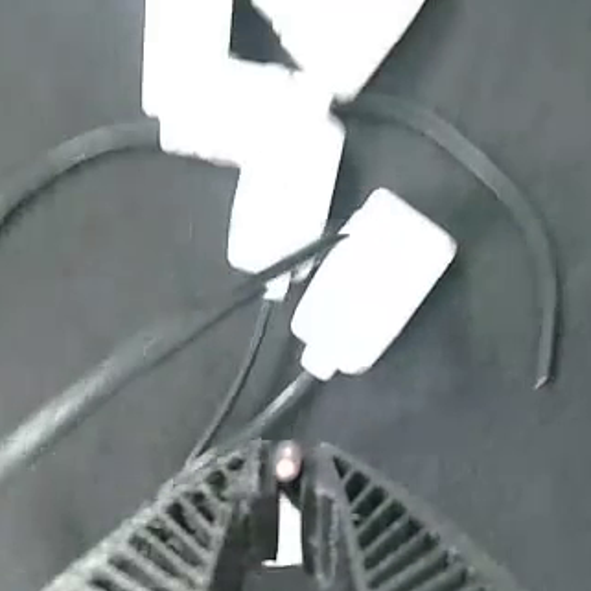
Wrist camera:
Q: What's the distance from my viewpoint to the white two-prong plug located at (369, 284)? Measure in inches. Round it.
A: 10 in.
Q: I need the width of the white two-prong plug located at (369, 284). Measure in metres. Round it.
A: 0.03 m.
